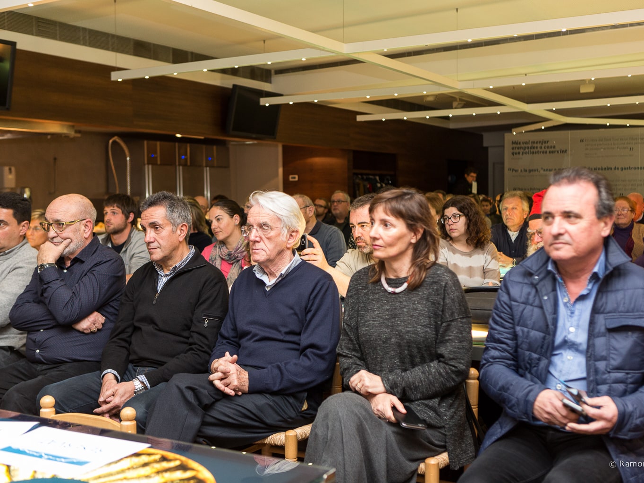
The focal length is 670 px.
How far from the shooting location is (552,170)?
13356 mm

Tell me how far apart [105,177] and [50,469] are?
27.3 ft

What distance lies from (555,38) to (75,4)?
5706mm

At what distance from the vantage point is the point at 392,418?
2230 mm

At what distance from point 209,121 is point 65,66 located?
2482mm

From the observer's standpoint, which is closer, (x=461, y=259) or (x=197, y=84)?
(x=461, y=259)

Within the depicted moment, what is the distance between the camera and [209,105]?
980 centimetres

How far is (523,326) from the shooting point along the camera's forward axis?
2129 mm

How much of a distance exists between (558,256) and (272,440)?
1317 millimetres

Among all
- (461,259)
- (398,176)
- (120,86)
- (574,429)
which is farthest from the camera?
(398,176)

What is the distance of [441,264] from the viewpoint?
2.42 metres

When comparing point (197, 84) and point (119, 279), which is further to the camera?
point (197, 84)

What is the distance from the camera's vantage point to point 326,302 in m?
2.65

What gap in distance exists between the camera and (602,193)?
2009mm

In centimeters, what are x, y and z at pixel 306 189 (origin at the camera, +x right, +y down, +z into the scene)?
(-30, -99, 1264)

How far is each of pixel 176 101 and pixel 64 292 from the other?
6525 mm

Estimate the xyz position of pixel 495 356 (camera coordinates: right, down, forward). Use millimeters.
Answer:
(570, 378, 2187)

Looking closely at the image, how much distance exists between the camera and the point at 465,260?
4.51m

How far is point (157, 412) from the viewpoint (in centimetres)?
253

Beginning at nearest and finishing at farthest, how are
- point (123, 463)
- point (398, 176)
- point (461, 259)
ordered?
point (123, 463)
point (461, 259)
point (398, 176)

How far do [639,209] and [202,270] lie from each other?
6378 millimetres

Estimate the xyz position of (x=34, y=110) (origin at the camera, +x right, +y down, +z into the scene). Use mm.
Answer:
(-3165, -1439, 7418)

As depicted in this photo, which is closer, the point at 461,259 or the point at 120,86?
the point at 461,259
